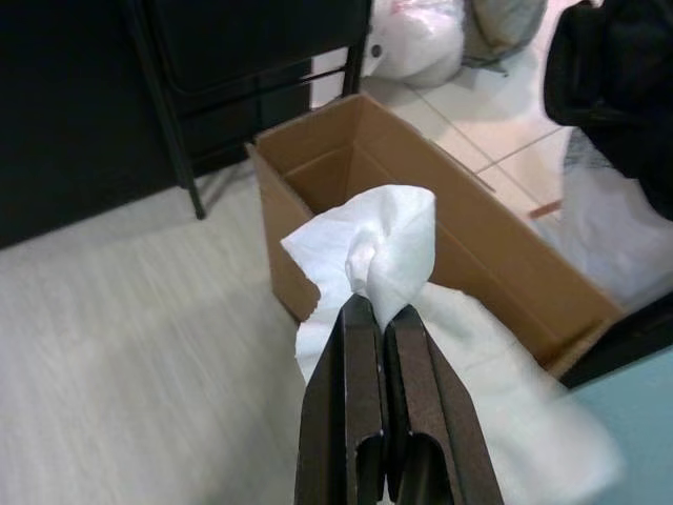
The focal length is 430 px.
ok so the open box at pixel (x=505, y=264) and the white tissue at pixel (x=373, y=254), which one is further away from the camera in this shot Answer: the open box
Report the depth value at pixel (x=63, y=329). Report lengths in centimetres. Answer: approx. 79.3 cm
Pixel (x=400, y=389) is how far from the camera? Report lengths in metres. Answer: approx. 0.072 m
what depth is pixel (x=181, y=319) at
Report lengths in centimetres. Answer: approx. 82.1 cm
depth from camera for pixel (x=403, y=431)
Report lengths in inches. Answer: approx. 2.6 in
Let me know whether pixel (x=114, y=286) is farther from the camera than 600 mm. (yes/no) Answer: yes
